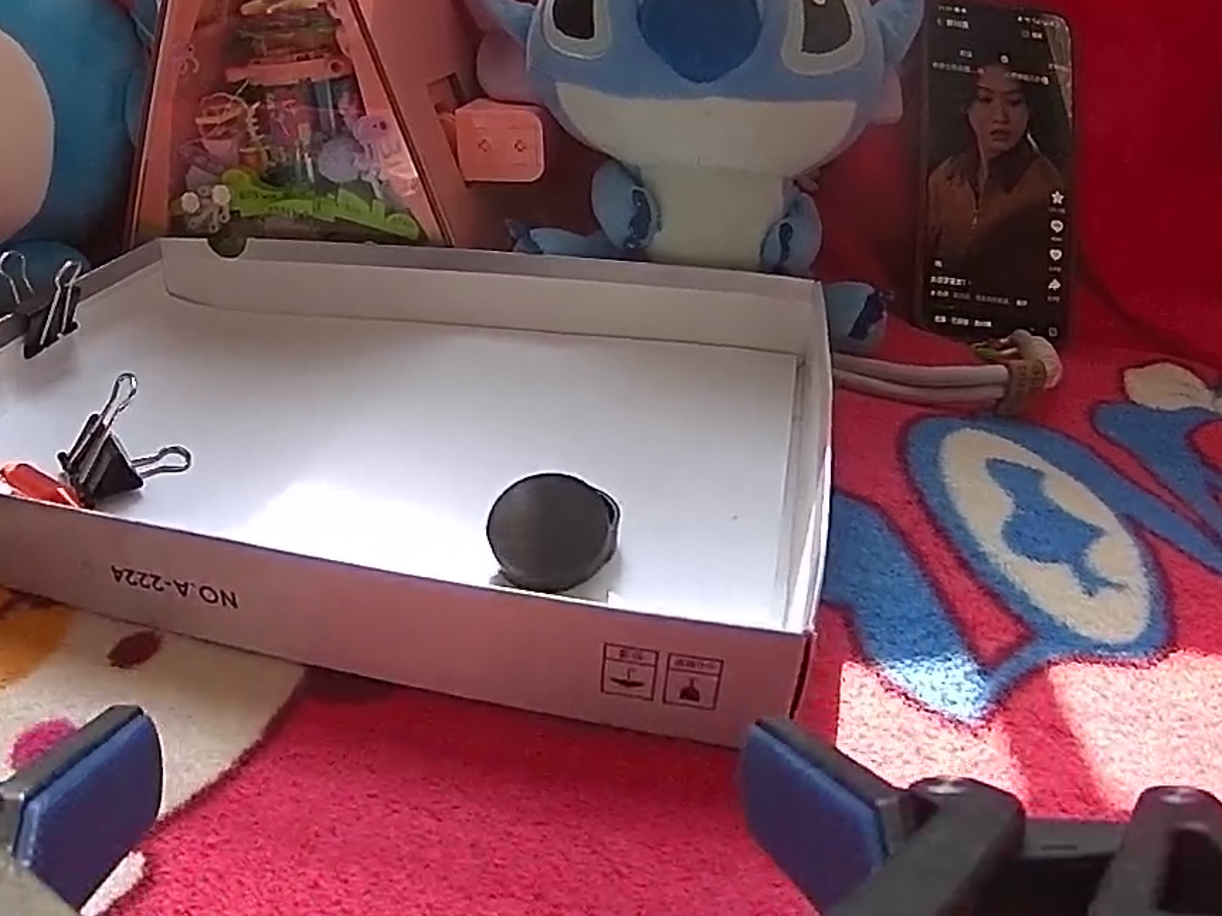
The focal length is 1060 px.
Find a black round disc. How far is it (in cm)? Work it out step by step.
Position in the image: (555, 528)
Opposite edges: (486, 521), (615, 543)
Apparent size = sqrt((615 - 486)^2 + (543 - 521)^2) = 131 px
Actual size ≈ 3.5 cm
Depth = focal length * actual size / apparent size = 1060 * 3.5 / 131 = 28.3 cm
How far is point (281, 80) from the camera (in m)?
0.444
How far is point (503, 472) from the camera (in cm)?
33.1
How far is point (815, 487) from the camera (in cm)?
27.0
